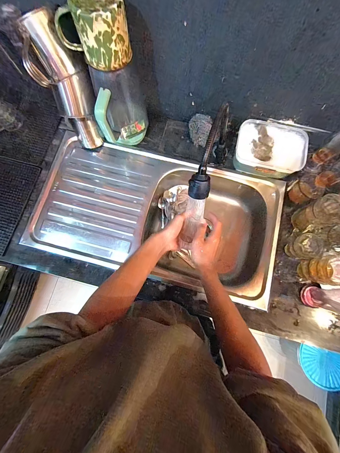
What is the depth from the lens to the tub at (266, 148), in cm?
63.6
